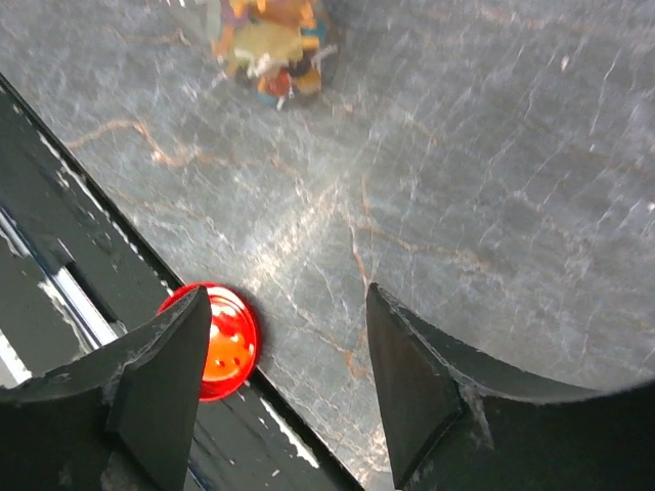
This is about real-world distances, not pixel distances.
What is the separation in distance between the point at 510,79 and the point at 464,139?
37 mm

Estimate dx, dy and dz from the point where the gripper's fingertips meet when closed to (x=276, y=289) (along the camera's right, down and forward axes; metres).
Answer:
(-0.015, 0.008, 0.100)

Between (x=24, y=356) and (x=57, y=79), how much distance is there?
0.645 feet

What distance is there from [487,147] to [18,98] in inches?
13.11

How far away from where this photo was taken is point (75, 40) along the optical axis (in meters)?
0.304

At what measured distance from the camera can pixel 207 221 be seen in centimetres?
26.3

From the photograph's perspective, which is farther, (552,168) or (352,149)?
(352,149)

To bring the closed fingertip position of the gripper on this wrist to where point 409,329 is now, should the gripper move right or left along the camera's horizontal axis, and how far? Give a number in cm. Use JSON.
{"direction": "right", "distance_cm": 3.3}

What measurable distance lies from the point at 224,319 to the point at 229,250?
0.136ft

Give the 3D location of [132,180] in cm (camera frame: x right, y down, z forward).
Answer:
(-12.7, -4.2, 27.9)

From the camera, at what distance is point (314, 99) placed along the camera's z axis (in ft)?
0.839

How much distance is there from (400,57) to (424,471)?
8.57 inches

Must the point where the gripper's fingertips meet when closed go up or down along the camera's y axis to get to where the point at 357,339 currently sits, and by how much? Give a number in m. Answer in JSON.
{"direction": "down", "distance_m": 0.032}

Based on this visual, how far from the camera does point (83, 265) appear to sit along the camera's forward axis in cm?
28.1

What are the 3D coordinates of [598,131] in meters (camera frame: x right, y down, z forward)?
(0.128, -0.054, 0.220)

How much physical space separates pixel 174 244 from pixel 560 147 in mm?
217

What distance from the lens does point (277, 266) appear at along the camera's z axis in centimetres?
25.0

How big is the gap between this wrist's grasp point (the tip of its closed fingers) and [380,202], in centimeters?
10.8

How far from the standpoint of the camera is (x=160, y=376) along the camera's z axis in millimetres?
91

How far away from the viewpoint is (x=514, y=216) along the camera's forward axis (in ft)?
0.736

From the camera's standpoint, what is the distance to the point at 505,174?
228 mm

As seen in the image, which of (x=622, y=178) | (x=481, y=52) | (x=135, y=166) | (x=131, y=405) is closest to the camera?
(x=131, y=405)

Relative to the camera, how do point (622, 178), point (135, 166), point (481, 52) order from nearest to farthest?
point (622, 178)
point (481, 52)
point (135, 166)

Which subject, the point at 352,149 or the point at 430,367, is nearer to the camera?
the point at 430,367

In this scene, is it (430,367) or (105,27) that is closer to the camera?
(430,367)

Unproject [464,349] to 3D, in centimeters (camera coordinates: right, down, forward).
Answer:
(2.9, 2.2, 9.7)

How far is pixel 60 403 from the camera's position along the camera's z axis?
0.172 ft
